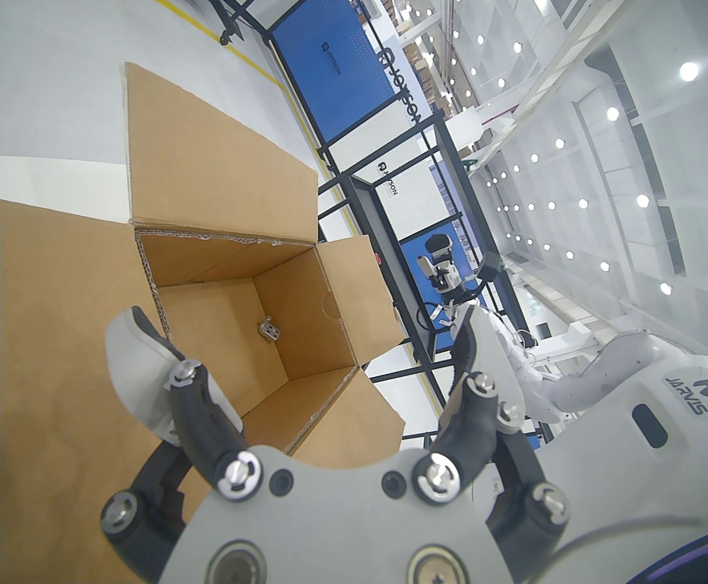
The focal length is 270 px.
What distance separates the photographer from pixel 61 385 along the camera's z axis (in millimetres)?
116

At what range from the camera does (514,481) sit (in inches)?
2.70

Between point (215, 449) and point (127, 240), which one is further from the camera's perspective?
point (127, 240)

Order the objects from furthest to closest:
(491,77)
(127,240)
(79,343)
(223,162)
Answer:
(491,77) > (223,162) > (127,240) > (79,343)

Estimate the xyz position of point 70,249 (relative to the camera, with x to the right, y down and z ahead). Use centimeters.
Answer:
(-15.0, -2.6, 13.9)

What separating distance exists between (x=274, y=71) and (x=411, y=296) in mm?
3099

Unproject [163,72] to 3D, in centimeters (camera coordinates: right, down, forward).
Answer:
(-98.1, -125.3, 137.5)

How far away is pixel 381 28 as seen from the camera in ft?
8.735

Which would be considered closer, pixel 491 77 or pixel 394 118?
pixel 394 118

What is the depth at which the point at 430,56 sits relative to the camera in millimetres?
4121

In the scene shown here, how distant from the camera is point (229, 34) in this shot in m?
2.005

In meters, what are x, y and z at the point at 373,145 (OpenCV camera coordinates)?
(0.374, -1.624, 2.811)

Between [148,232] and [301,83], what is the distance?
3.587 meters

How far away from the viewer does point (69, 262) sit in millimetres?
137

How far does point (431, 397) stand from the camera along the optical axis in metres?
3.222

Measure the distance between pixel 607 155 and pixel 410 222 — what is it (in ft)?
12.315

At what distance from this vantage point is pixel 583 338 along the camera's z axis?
3985 millimetres

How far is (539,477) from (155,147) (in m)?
0.282

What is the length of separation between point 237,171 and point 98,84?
1.431 metres

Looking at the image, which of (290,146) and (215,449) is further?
(290,146)

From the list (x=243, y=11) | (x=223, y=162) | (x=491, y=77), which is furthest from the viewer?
(x=491, y=77)

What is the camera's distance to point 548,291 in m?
5.145

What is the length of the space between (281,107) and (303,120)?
1.252 ft
